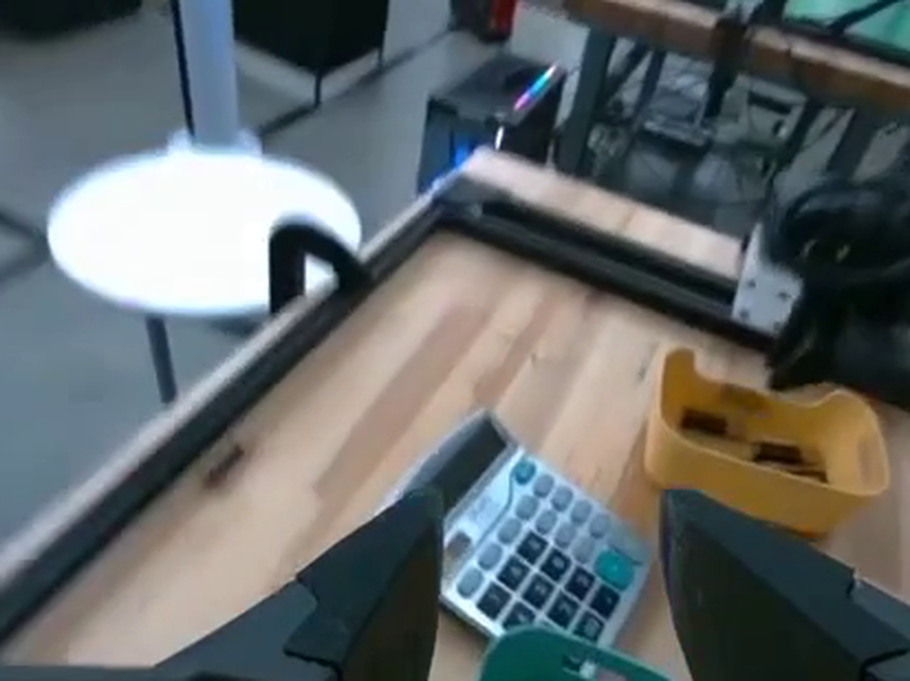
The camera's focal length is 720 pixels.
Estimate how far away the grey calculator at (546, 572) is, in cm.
40.7
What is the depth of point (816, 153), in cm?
263.2
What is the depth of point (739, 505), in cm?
48.0
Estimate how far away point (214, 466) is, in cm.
44.7
